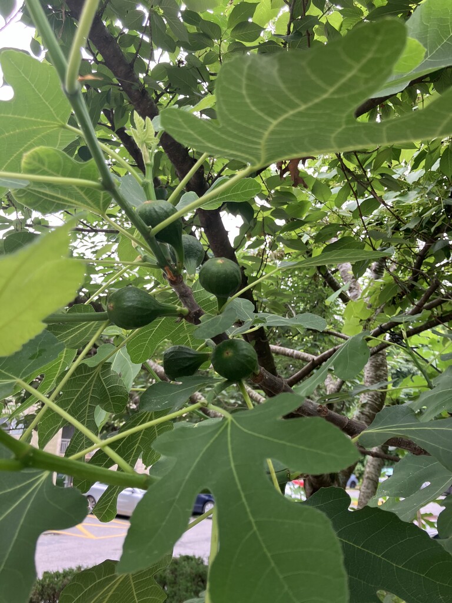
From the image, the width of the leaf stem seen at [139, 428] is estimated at 0.4 cm.
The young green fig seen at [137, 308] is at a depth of 37.5 cm.
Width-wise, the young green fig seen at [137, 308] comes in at 2.5 cm.
